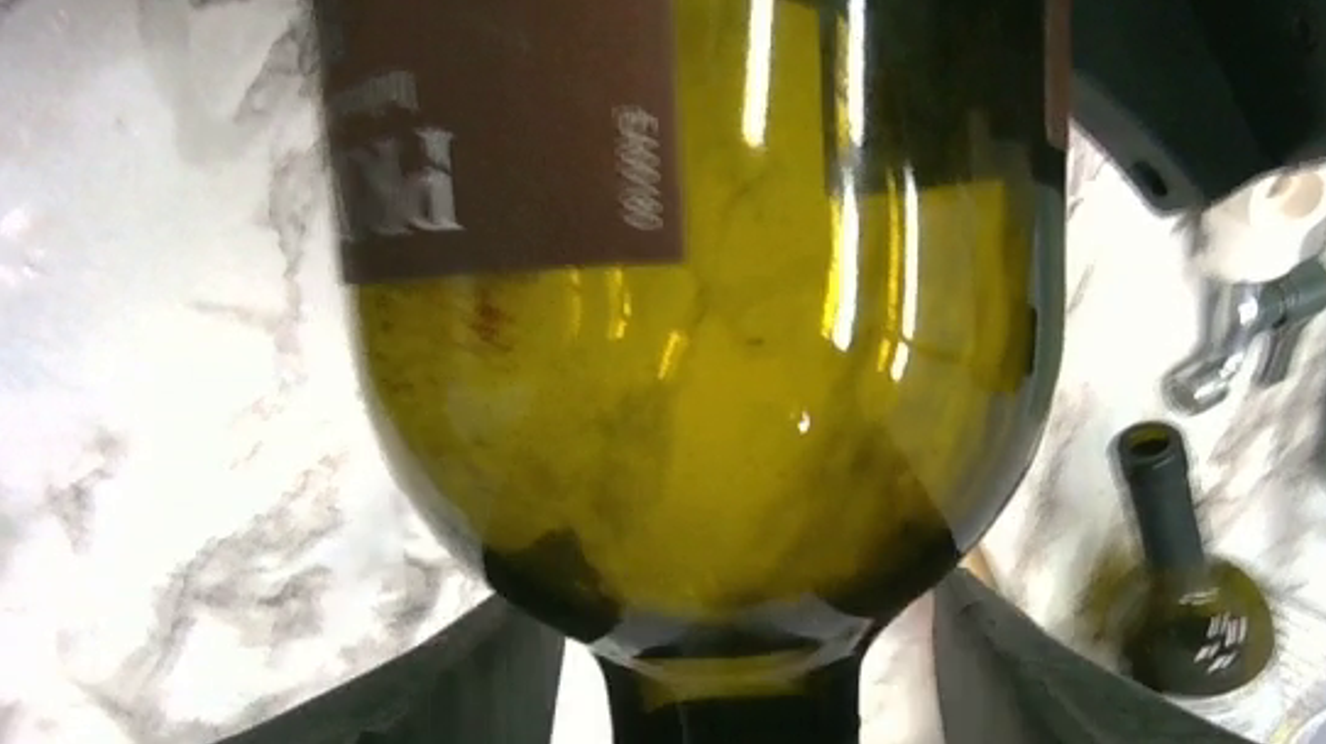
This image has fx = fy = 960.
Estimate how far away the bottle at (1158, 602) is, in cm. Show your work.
Real size ≈ 6.1 cm
Edge pixels: (1109, 628), (1233, 564)
Size in pixels = sqrt((1233 - 1109)^2 + (628 - 564)^2) = 140 px
Distance from the camera = focal length * real size / size in pixels = 960 * 6.1 / 140 = 41.8 cm
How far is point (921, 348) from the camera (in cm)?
8.2
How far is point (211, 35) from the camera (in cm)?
24.0
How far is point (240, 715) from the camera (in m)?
0.302
